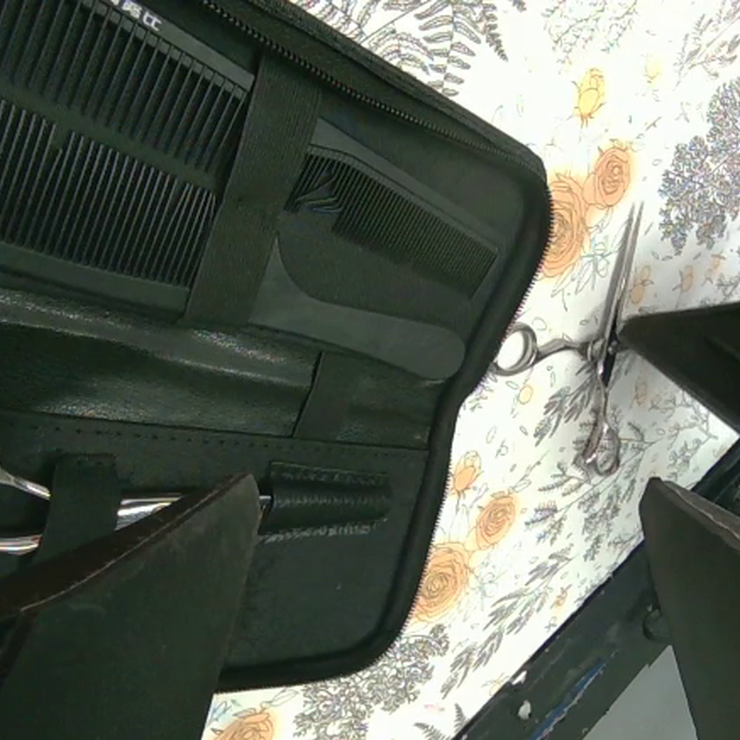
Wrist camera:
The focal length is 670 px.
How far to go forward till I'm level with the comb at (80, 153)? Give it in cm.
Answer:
6.3cm
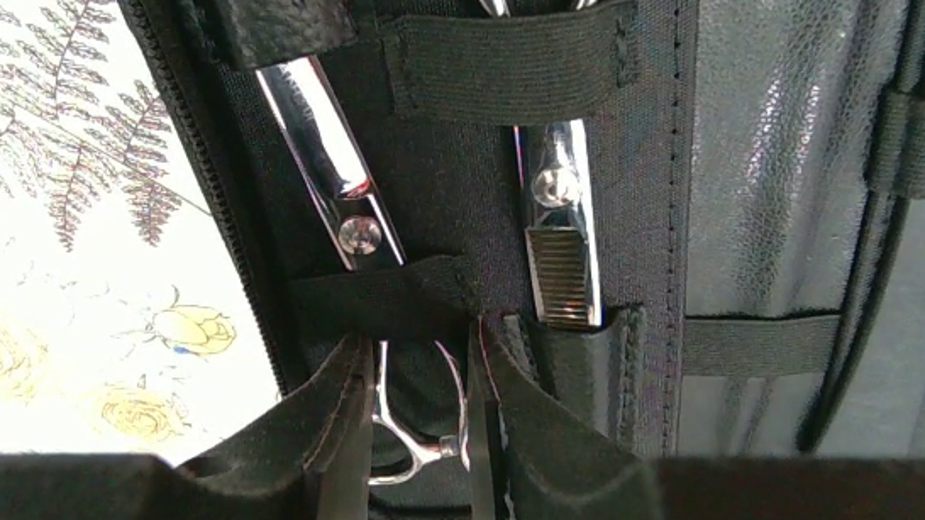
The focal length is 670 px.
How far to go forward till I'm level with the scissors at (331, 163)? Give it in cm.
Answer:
0.7cm
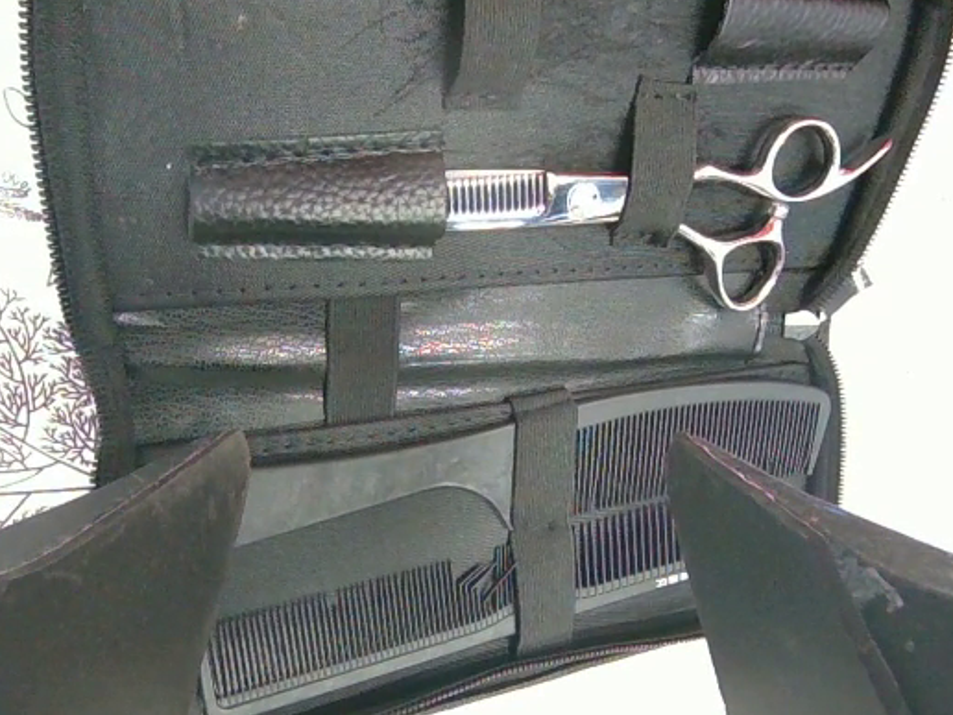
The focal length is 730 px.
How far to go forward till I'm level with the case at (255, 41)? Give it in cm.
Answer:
5.8cm
